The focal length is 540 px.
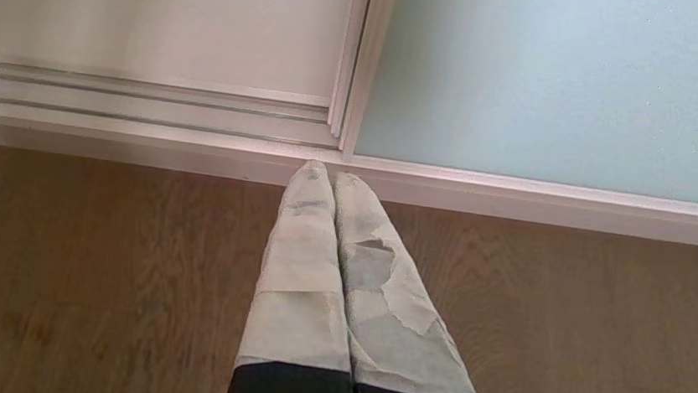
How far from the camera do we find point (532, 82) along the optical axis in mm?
572

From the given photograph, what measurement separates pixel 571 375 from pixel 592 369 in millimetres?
32

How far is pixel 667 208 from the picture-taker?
758 mm

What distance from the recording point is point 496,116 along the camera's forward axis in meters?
0.62

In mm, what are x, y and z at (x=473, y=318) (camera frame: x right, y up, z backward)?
(160, -160, -724)

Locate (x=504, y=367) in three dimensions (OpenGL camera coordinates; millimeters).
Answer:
(193, -216, -702)

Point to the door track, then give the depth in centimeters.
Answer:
(91, 93), 69.3 centimeters

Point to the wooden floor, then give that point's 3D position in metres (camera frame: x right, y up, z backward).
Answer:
(74, 288), at (-0.344, -0.116, -0.637)

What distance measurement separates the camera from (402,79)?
572 mm

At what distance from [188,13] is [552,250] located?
0.62m

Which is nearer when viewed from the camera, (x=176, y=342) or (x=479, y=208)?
(x=176, y=342)

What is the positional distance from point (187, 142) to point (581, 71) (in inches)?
17.94

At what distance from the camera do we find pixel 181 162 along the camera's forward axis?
2.364 feet

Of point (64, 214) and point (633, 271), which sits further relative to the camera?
point (633, 271)

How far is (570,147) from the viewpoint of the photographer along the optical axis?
66.4cm

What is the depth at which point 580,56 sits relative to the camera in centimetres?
53.9

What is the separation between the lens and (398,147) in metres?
0.68

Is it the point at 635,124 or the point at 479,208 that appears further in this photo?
the point at 479,208

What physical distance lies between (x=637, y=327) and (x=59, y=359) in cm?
74.3
